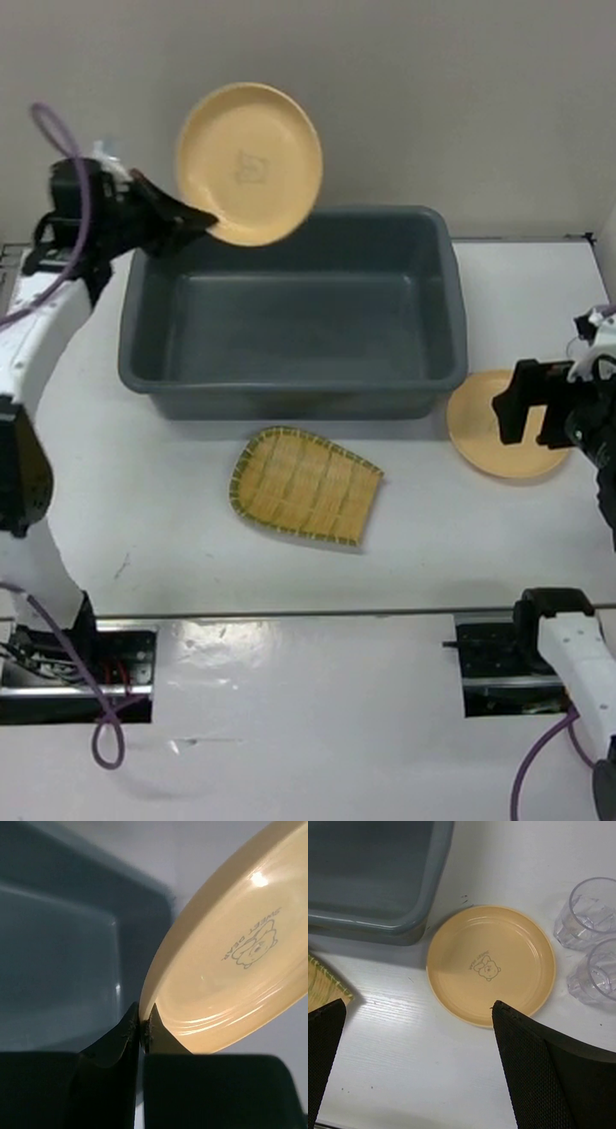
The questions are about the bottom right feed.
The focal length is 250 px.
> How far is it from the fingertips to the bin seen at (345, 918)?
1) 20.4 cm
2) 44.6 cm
1
